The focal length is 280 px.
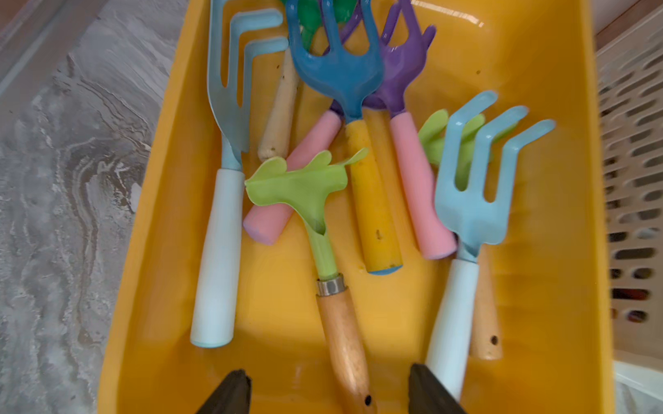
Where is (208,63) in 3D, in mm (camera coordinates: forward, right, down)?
(153, -67, -72)

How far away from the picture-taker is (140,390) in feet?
0.408

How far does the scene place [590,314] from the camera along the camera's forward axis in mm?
146

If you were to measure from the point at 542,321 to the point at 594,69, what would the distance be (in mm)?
147

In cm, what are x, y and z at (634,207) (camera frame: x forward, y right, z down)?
(17.8, 19.3, 0.0)

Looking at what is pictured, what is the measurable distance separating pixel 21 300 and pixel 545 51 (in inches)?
15.04

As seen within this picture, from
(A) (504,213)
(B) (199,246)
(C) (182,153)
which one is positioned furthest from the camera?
(A) (504,213)

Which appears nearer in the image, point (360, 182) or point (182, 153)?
point (182, 153)

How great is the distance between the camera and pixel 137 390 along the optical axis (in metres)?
0.122

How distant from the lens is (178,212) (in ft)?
0.502

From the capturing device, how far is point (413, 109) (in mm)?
238

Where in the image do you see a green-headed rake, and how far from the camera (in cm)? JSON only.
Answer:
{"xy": [341, 345], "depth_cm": 16.7}

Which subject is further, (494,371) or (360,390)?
(494,371)

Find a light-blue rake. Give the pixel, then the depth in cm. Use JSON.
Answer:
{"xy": [473, 209], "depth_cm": 19.7}

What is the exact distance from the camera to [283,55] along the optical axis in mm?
228

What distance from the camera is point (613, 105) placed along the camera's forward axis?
0.227m

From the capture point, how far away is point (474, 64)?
25.1 cm

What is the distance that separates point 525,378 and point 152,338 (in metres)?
0.220

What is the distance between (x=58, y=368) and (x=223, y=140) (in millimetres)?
168
